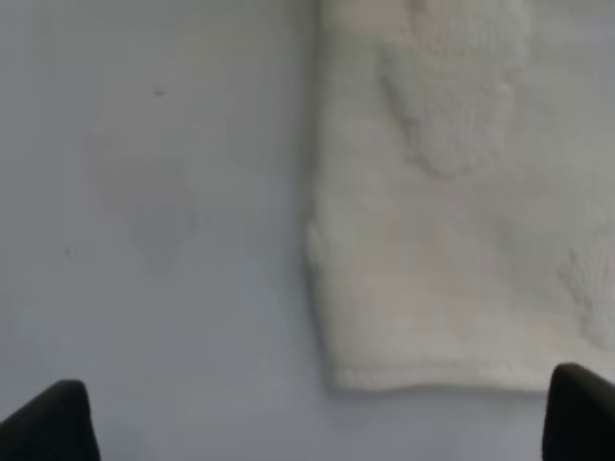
i need the depth for the point at (496, 81)
(Unit: inches) Reply in plain English.
Answer:
About 5.7 in.
i need the depth for the point at (361, 384)
(Unit: inches) Reply in plain English.
Answer:
About 6.5 in.
i need the depth for the point at (145, 191)
(Unit: inches) Reply in plain English.
Answer:
About 6.2 in.
i need the depth for the point at (462, 390)
(Unit: inches) Reply in plain English.
Answer:
About 6.9 in.
